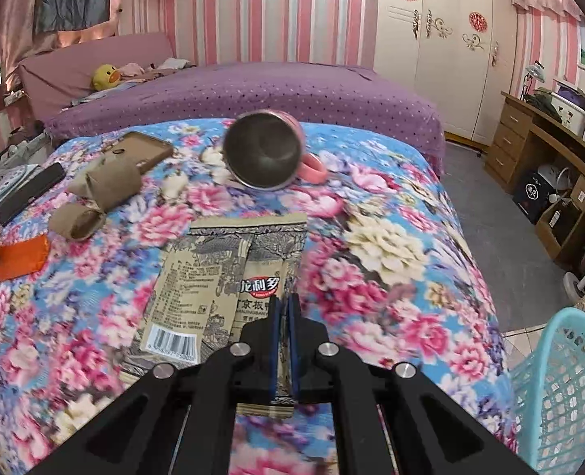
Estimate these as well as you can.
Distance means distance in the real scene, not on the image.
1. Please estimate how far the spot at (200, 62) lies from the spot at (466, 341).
3212 millimeters
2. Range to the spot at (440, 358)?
119 millimeters
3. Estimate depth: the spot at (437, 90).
1737 millimeters
